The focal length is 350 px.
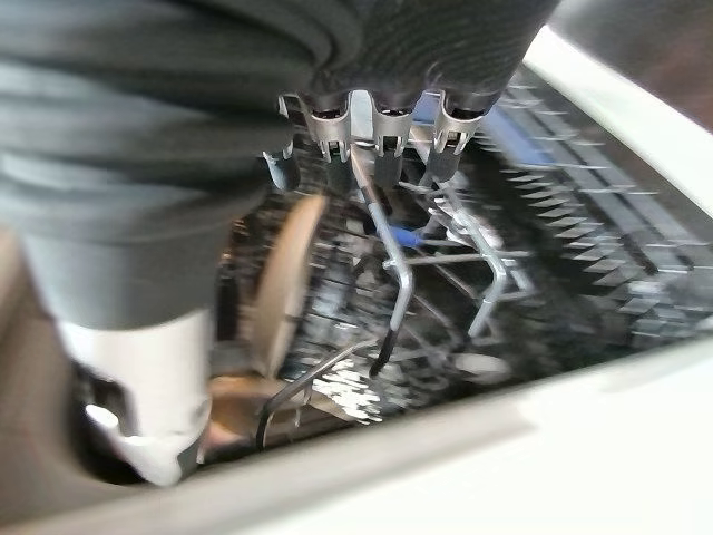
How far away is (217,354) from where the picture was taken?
187 mm

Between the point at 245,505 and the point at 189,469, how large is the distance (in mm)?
36

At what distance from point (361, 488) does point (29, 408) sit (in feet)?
0.390

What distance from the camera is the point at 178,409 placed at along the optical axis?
8.1 centimetres

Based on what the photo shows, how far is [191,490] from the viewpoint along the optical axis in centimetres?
12.1

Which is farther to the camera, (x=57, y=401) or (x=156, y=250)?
(x=57, y=401)

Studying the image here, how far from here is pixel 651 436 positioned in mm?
151

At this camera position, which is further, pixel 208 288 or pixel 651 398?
pixel 651 398

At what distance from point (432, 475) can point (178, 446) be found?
0.093 meters

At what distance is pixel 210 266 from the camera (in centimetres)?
6.7

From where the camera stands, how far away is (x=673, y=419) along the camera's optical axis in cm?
15.6

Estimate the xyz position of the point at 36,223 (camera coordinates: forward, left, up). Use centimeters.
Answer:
(5.2, 4.4, 0.9)

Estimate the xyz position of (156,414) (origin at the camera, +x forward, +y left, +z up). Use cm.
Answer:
(7.9, 4.1, -2.9)

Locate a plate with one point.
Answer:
(285, 284)

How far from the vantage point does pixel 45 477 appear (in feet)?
0.373

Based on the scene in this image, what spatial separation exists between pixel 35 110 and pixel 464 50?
0.069 metres

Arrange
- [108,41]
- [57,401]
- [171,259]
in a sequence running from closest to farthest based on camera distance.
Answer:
[108,41]
[171,259]
[57,401]

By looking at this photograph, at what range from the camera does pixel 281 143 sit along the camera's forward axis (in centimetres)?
6.3
